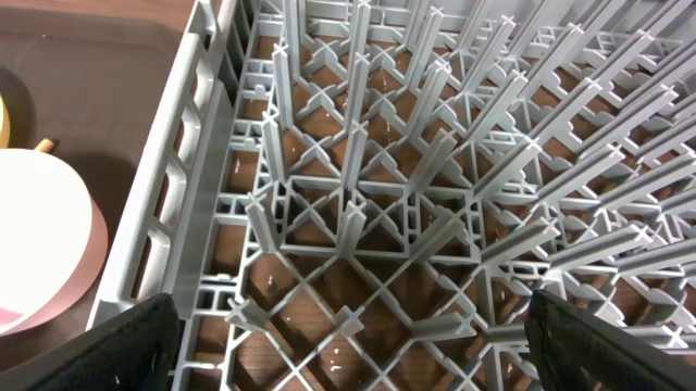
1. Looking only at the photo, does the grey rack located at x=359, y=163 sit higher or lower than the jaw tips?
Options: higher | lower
higher
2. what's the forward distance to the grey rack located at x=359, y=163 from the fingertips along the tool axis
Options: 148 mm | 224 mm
148 mm
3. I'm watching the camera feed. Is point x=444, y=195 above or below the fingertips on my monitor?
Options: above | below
above
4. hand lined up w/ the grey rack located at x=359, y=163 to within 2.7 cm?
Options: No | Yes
Yes
